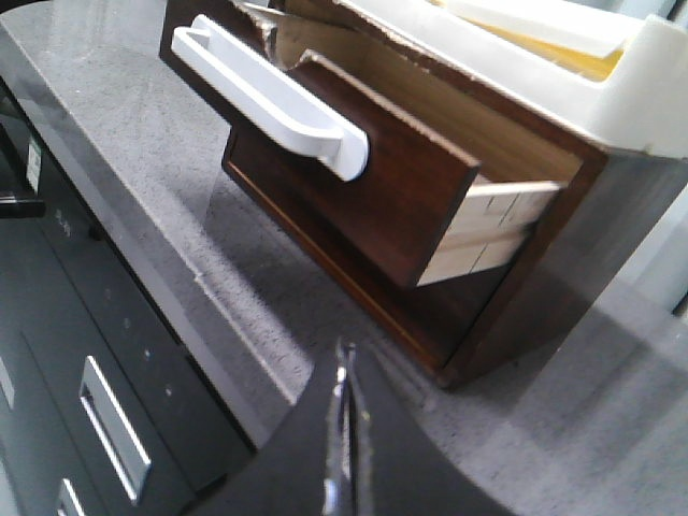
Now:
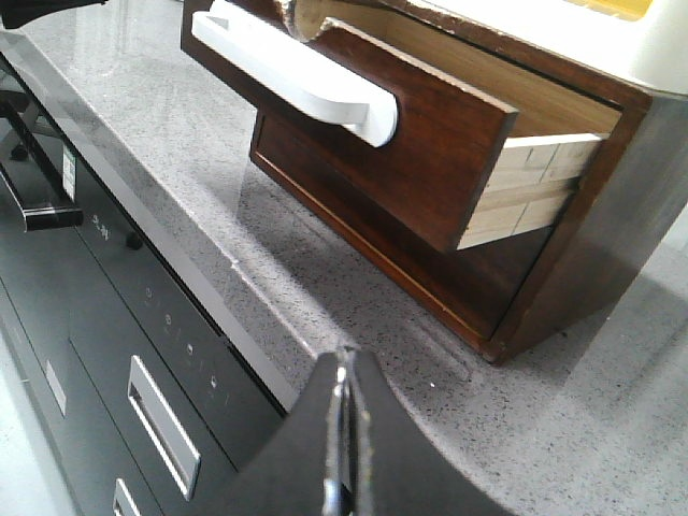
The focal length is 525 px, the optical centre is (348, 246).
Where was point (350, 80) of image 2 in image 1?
[326, 113]
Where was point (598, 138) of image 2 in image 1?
[556, 187]
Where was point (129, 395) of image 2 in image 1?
[81, 395]
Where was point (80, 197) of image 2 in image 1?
[43, 189]
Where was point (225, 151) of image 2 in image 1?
[197, 158]
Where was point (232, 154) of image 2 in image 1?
[204, 161]
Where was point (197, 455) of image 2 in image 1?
[147, 461]
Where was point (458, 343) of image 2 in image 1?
[414, 368]
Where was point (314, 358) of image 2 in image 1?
[272, 378]
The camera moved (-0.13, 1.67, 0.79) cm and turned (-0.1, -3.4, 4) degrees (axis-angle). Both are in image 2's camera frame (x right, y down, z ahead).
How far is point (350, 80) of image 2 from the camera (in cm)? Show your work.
Match in image 1: (326, 113)
Lens distortion: small
With the camera's turn undone = (326, 113) rotated by (0.1, 3.4, -4) degrees = (348, 113)
Disparity in y = 113 - 80 = 33 px
Pixels from centre = 113 - 246 = -133 px
Depth = (focal length * move down - pixels from centre * move ahead) / disparity = (525 * 1.67 - (-133) * 0.79) / 33 = (876.75 - (-105.07)) / 33 = 981.82 / 33 = 29.8 cm
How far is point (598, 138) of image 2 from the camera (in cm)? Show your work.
Match in image 1: (556, 187)
Lens distortion: small
With the camera's turn undone = (556, 187) rotated by (0.1, 3.4, -4) degrees = (588, 169)
Disparity in y = 169 - 138 = 31 px
Pixels from centre = 169 - 246 = -77 px
Depth = (focal length * move down - pixels from centre * move ahead) / disparity = (525 * 1.67 - (-77) * 0.79) / 31 = (876.75 - (-60.83)) / 31 = 937.58 / 31 = 30.2 cm
